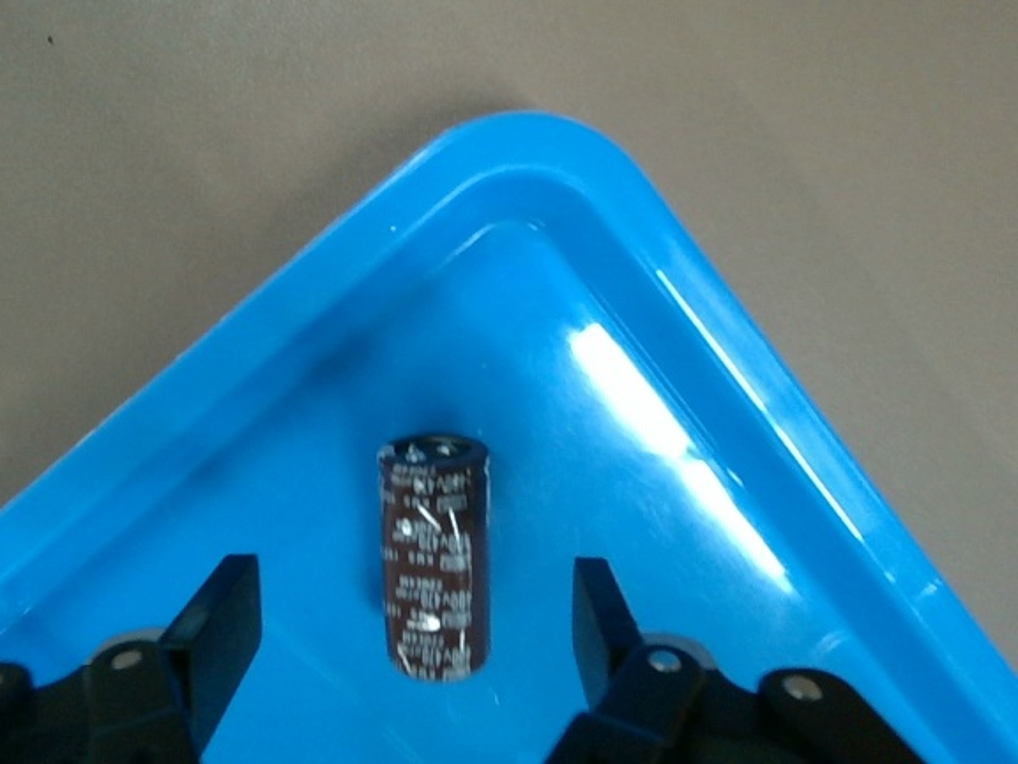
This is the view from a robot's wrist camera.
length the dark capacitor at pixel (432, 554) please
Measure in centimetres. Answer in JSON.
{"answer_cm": 6.6}
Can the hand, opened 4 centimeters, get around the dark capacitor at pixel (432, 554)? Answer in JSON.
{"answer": true}
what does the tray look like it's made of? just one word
plastic
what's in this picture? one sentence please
a dark brown cylindrical capacitor with white printing lies in a shiny blue tray on a grayish-tan surface, with two black gripper fingers reaching in from the bottom.
